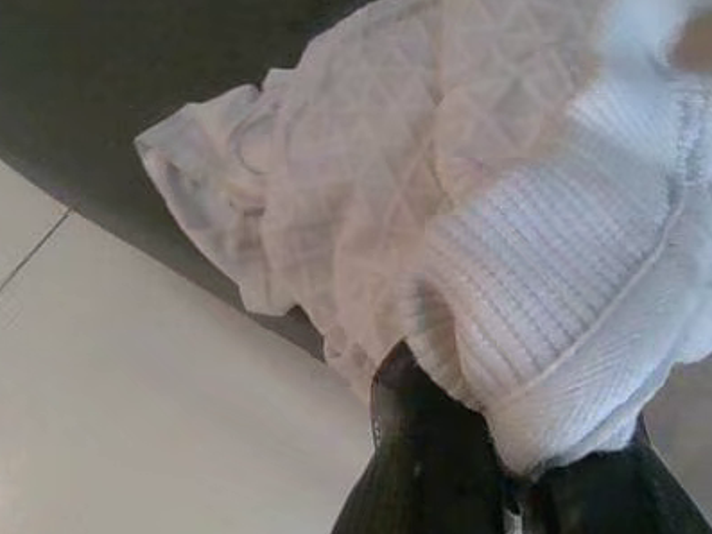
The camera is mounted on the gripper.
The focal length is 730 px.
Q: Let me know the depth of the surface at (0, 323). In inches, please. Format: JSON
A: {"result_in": 35.8}
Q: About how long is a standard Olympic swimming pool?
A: 50 metres
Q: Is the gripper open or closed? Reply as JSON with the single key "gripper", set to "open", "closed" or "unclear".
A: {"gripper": "closed"}
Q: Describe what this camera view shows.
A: Two dark gripper fingers at the bottom of the view are at a bunched piece of white ribbed fabric. Next to it is a thin, pale fabric with a triangle pattern, lying over a dark surface. A light floor with a thin seam line can be seen at the lower left.
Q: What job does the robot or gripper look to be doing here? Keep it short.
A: Picking up or handling clothes
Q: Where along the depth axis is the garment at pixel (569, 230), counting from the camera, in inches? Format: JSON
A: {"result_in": 2.7}
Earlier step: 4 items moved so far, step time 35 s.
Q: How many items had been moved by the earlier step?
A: 4 items
